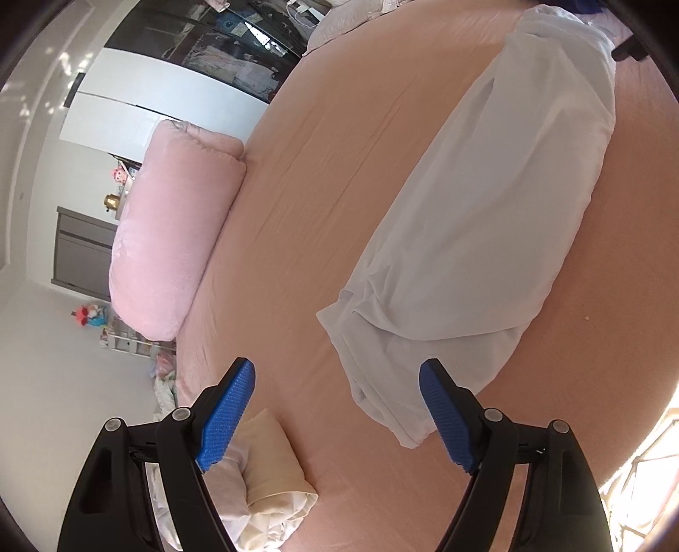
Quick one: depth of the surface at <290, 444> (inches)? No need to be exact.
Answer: 9 in
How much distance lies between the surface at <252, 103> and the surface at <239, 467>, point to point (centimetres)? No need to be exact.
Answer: 210 cm
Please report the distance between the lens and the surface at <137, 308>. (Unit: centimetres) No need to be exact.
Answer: 73 cm
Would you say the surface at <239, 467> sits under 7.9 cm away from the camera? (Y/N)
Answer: N
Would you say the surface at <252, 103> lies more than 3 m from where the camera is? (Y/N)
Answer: N
